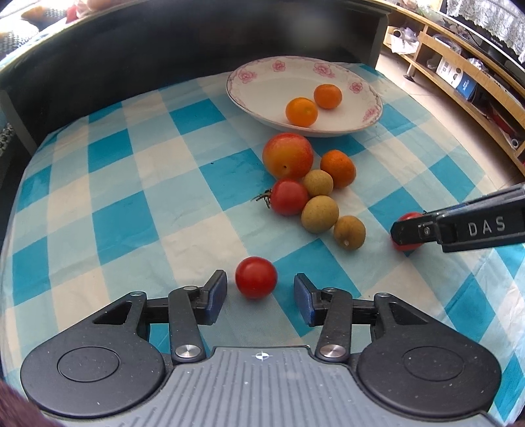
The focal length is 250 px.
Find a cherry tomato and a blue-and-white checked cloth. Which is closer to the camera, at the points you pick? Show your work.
Cherry tomato: pixel (256, 275), depth ≈ 13.9 cm
Blue-and-white checked cloth: pixel (137, 196), depth ≈ 19.8 cm
Depths: 13.9 < 19.8
Closer to the camera: cherry tomato
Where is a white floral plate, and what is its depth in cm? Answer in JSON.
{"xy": [261, 86], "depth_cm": 27.8}
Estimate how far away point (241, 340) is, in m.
0.144
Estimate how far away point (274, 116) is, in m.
0.249
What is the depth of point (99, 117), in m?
0.263
